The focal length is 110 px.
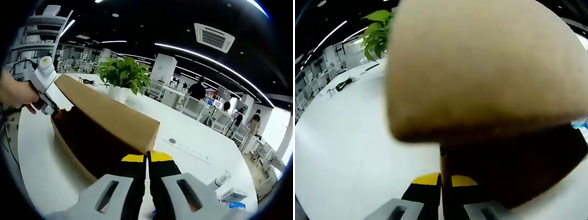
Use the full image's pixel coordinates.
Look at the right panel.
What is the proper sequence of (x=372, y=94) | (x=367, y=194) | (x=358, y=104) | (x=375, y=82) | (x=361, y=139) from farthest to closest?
(x=375, y=82) > (x=372, y=94) > (x=358, y=104) > (x=361, y=139) > (x=367, y=194)

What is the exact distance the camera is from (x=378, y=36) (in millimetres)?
288

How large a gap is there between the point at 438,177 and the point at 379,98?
13.99 inches

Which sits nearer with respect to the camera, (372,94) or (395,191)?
(395,191)

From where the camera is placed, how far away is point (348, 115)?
301 millimetres

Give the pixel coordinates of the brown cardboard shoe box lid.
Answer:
(482,59)

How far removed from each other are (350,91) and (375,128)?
1.326 ft

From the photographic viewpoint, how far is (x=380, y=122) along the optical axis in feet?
0.880

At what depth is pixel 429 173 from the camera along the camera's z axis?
171 millimetres

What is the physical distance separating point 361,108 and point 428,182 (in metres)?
0.361

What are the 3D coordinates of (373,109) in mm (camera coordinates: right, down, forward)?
(-211, -6, 312)

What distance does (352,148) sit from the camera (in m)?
0.206

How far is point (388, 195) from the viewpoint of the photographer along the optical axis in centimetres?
13.7

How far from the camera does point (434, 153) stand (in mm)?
200

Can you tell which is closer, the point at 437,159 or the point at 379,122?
the point at 437,159

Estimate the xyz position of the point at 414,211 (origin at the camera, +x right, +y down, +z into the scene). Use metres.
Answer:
(-0.016, 0.057, 0.044)

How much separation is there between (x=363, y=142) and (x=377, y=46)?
331 mm

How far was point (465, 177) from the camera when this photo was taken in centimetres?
8.5

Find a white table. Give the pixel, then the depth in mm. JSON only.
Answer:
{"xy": [347, 140], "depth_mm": 223}
